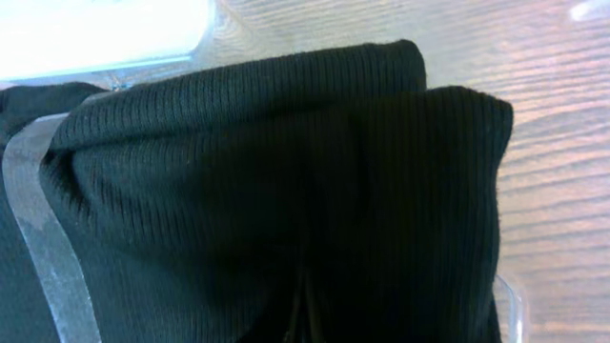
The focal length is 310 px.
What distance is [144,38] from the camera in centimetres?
19.8

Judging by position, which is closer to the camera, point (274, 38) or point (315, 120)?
point (315, 120)

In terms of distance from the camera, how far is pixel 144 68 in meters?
0.201

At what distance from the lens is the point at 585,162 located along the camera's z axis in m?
0.165

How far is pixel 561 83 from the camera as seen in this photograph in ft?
0.532

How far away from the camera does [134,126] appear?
8.5 cm

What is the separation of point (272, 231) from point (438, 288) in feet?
0.150

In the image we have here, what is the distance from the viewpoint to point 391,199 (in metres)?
0.076

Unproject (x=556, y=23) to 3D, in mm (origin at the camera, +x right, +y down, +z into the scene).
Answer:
(132, -76, 159)

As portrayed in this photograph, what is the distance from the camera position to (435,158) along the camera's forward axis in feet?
0.238

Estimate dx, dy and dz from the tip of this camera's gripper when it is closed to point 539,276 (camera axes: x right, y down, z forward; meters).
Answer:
(0.137, 0.027, 0.082)

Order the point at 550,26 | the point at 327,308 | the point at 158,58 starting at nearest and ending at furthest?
the point at 327,308 → the point at 550,26 → the point at 158,58

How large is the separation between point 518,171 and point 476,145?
0.420 ft

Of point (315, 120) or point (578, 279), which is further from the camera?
point (578, 279)

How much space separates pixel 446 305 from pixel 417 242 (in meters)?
0.018

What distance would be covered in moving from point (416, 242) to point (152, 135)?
0.076m

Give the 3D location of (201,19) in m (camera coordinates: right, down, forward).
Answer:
(-0.062, -0.093, 0.190)

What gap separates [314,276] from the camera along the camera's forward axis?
8.1cm

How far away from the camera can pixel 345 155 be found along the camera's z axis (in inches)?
3.07

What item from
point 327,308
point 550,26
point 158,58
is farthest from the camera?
point 158,58

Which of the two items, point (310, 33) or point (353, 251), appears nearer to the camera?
point (353, 251)

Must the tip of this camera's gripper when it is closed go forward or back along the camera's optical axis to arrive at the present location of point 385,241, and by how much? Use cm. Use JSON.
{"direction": "back", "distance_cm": 1.7}

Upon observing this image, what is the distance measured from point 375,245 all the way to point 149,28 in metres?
0.199

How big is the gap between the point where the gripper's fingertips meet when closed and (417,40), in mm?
147

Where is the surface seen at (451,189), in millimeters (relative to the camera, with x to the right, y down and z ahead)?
(35, 4, 73)

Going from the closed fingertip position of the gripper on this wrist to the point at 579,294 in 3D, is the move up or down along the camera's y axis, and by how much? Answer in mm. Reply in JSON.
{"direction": "down", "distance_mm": 36}

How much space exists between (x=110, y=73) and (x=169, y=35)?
5.0cm
